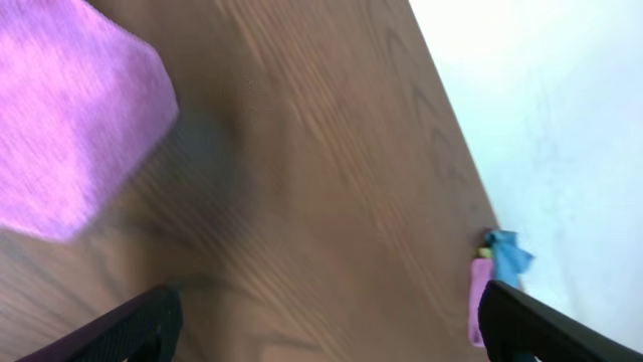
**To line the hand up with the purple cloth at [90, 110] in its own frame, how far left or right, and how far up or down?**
0.129m left / 0.029m up

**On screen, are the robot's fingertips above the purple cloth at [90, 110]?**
no

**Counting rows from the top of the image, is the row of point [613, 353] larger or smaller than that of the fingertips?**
larger

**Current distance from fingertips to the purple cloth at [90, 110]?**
0.170m

